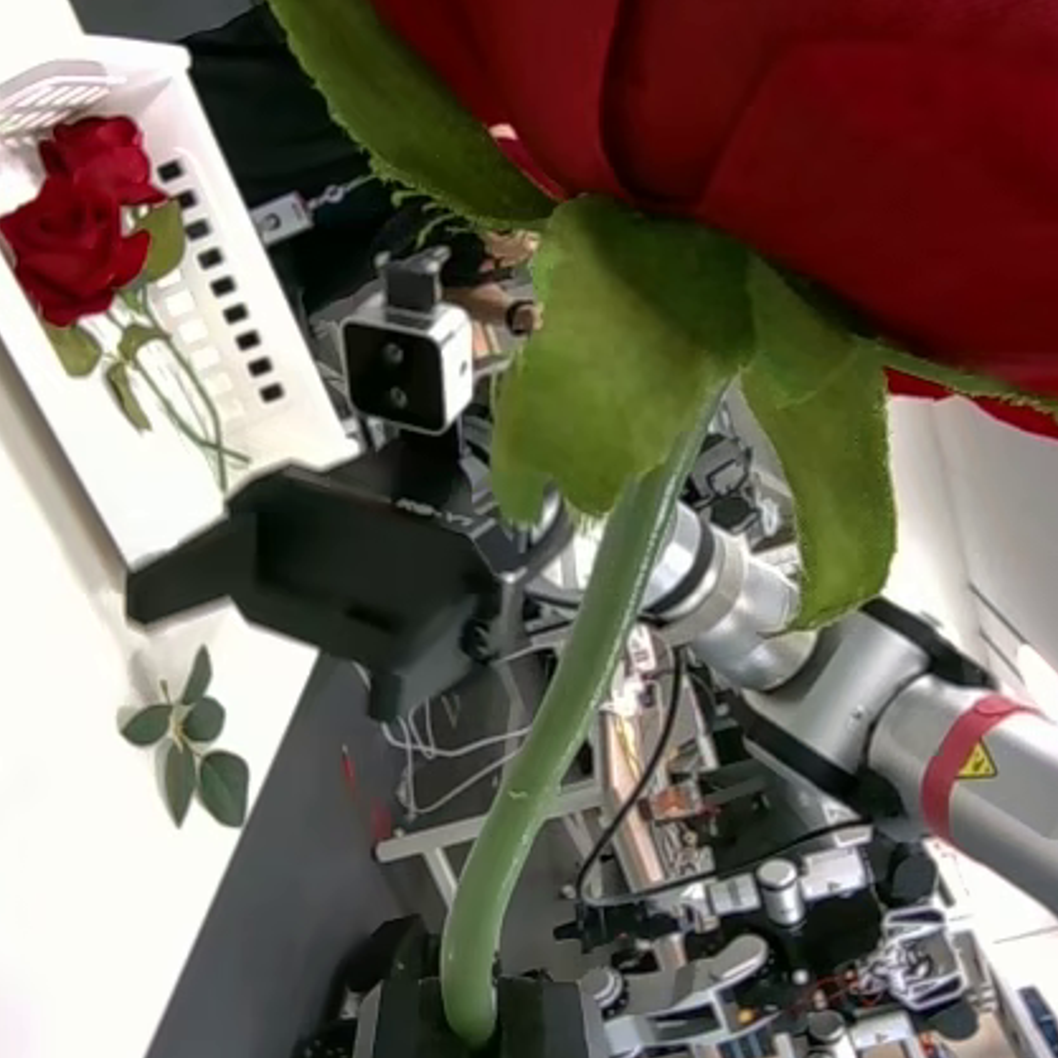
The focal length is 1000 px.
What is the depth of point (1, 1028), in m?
0.466
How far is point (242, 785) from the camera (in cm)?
73.4
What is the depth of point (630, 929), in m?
2.159
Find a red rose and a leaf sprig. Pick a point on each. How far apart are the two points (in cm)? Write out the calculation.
Red rose: pixel (67, 249), depth ≈ 63.4 cm
Leaf sprig: pixel (186, 729), depth ≈ 69.4 cm
Offset across the image ≈ 32.6 cm
Depth offset = 69.4 - 63.4 = 6.0 cm
Total distance = √(offset across the image² + depth offset²) = √(32.6² + 6.0²) = 33.1 cm
